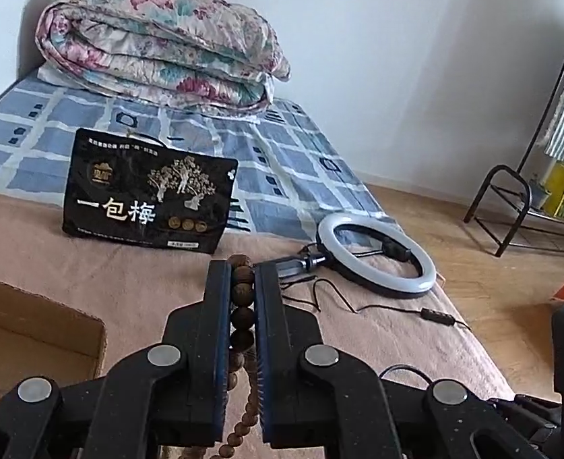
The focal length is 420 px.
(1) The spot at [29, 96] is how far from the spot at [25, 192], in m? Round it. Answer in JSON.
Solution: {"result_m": 0.48}
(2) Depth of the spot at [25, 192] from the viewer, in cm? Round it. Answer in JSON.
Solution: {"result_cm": 58}
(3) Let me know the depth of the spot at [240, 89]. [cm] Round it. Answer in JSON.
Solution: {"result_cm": 118}
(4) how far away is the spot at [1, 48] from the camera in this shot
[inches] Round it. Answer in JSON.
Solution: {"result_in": 30}
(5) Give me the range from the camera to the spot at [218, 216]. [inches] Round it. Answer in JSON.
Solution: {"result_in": 24}
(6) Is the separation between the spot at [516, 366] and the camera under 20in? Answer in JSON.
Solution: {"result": false}
